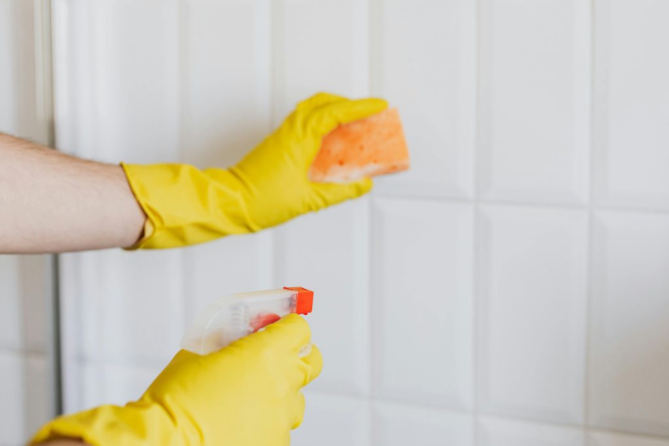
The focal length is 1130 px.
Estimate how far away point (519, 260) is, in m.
1.02
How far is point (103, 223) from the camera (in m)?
1.00
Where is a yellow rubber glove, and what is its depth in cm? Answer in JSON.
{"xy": [248, 181], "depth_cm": 102.9}
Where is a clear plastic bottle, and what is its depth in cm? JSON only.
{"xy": [243, 316], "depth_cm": 86.7}
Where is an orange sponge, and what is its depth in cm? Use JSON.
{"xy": [362, 149], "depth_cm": 102.3}
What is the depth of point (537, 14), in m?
0.98
